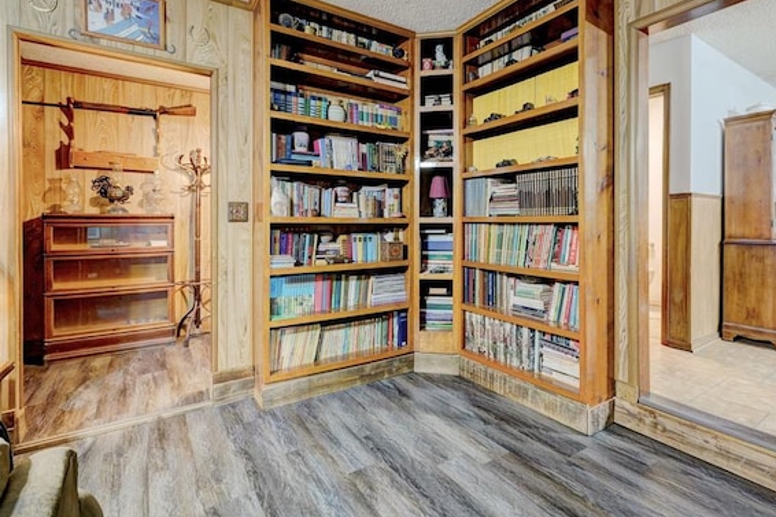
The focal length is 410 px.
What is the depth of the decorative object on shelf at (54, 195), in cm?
358.8
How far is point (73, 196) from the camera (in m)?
3.619
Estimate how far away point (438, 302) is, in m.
3.166
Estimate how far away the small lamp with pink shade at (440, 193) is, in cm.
313.7
